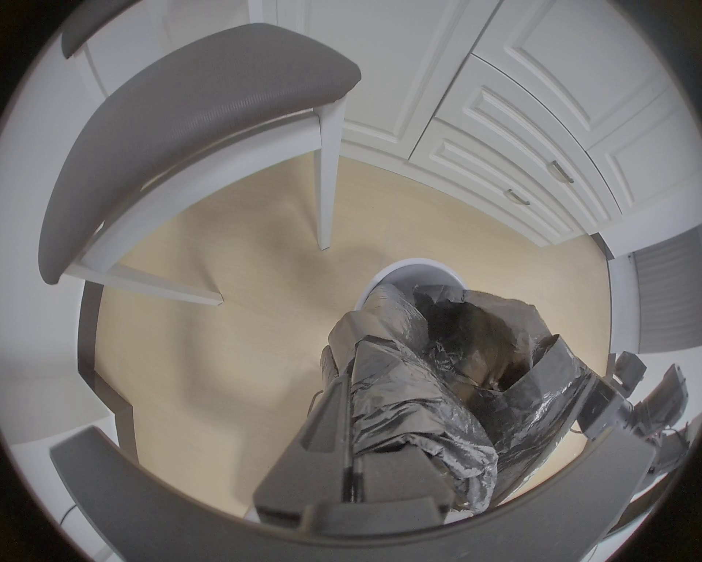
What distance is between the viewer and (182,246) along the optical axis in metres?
0.467

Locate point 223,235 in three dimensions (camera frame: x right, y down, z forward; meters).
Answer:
(-0.379, -0.139, 0.492)

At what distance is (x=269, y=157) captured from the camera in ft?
0.531

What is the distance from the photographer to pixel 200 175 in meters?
0.132

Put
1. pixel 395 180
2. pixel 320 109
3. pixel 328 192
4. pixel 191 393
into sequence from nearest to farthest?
pixel 320 109 → pixel 328 192 → pixel 191 393 → pixel 395 180

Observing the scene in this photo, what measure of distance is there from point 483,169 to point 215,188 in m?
0.668

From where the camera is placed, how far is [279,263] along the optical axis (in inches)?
19.78

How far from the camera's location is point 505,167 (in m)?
0.406

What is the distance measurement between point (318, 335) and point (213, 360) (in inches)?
12.21

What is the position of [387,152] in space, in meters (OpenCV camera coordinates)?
(0.115, -0.413, 0.525)

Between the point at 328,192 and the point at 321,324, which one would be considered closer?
the point at 328,192

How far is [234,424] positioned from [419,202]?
908 millimetres

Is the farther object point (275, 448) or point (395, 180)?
point (395, 180)

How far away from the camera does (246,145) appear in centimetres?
13.6

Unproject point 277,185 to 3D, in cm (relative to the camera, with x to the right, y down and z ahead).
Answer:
(-23.5, -30.9, 54.3)

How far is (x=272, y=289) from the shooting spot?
1.600 feet

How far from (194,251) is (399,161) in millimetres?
710

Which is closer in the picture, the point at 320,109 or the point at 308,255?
the point at 320,109

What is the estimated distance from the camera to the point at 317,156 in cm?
20.7

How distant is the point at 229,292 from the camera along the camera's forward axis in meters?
0.469

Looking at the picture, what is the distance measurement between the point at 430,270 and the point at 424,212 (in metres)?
0.376

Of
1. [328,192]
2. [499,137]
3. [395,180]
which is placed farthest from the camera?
[395,180]

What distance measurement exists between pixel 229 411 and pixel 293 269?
1.469ft
